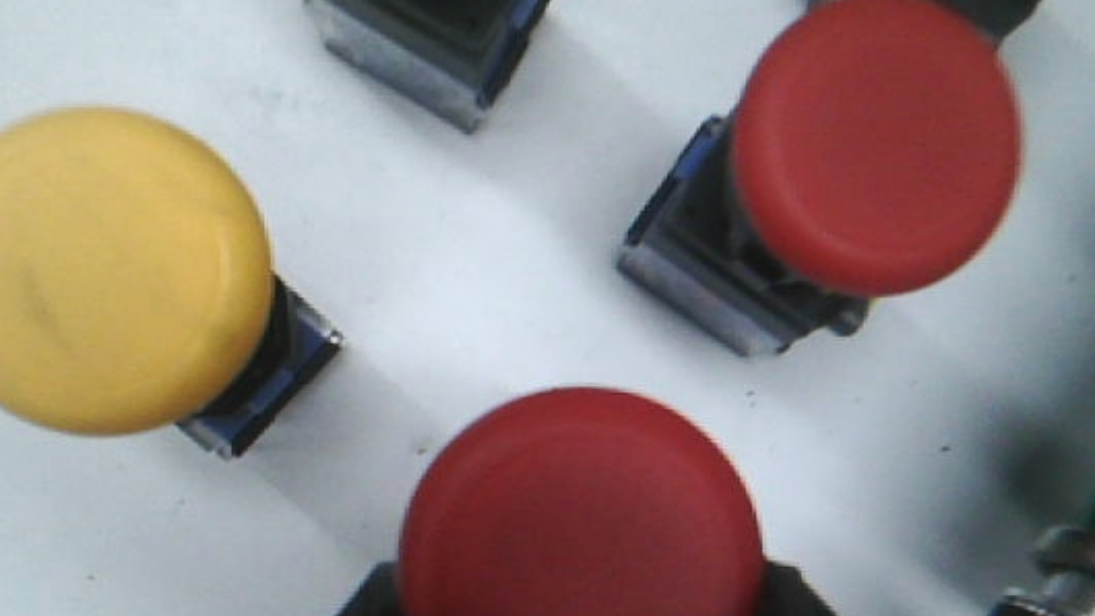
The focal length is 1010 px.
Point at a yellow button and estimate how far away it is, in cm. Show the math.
Pixel: (100, 269)
Endpoints: (99, 108), (99, 435)
Apparent span = 435 - 108 = 327 px
Physical span ≈ 3.8 cm
Distance from the camera = focal length × physical span / apparent span = 1010 × 3.8 / 327 = 11.7 cm
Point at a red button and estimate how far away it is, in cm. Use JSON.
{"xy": [579, 550], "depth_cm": 11.0}
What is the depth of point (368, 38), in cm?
17.6
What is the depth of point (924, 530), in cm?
20.7
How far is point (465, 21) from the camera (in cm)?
16.0
